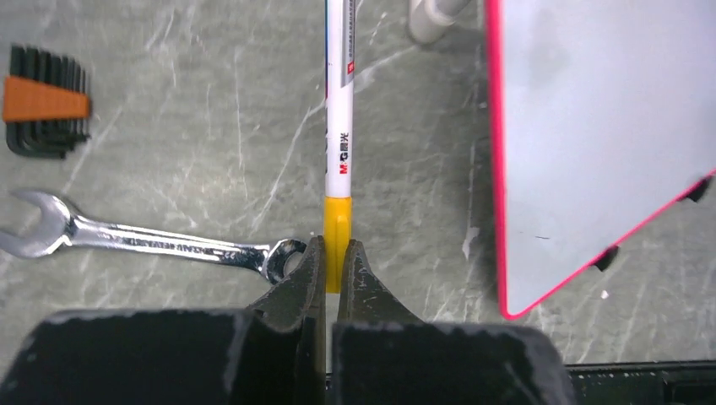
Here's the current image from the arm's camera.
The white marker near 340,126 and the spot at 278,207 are 7.3 inches apart.
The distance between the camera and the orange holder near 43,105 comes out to 10.0 inches.
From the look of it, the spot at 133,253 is 10.7 inches from the camera.
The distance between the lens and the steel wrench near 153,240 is 10.8 inches.
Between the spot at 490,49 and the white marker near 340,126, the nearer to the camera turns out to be the white marker near 340,126.
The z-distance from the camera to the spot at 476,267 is 13.8 inches.
